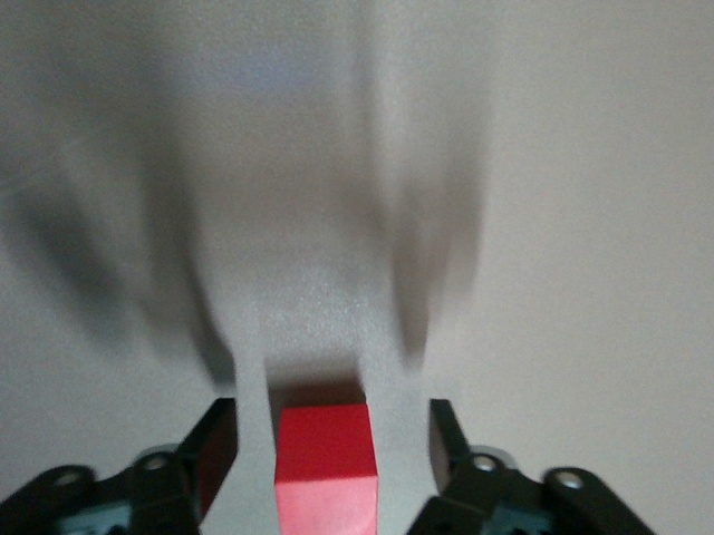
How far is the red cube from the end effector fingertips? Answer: Roughly 0.032 m
